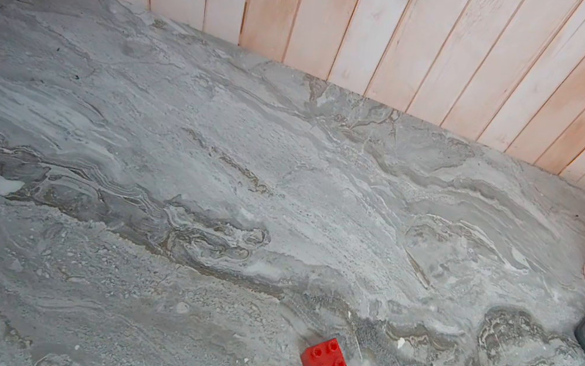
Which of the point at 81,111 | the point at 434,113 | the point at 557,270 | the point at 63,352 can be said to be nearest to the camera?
the point at 63,352

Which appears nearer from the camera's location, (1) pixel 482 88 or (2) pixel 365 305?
(2) pixel 365 305

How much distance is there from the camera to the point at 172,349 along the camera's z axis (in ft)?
1.114

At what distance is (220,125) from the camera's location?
503 mm

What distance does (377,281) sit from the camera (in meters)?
0.425

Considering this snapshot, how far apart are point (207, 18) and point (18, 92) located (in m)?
0.239

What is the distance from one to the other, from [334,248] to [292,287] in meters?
0.068

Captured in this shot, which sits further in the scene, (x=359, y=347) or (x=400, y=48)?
(x=400, y=48)

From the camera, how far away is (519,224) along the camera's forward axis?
546 millimetres

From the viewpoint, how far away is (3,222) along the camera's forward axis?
0.374 metres

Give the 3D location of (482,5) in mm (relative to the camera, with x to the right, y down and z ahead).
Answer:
(259, -225, 513)

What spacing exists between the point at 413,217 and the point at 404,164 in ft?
0.290

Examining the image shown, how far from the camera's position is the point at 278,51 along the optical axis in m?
0.604

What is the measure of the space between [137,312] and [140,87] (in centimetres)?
25.9

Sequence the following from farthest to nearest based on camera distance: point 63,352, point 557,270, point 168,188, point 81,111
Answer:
point 557,270 > point 81,111 > point 168,188 > point 63,352

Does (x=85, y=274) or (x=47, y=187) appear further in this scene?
(x=47, y=187)

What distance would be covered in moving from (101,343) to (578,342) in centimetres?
53.3

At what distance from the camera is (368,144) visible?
1.818 ft

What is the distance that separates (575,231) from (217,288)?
1.867 feet

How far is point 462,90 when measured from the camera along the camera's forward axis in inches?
23.40

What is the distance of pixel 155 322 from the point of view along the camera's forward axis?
35.0 centimetres

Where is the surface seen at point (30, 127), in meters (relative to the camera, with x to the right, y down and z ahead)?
(-0.241, -0.047, 0.436)

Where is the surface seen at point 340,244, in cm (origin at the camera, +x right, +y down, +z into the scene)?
(5.6, 6.6, 44.3)
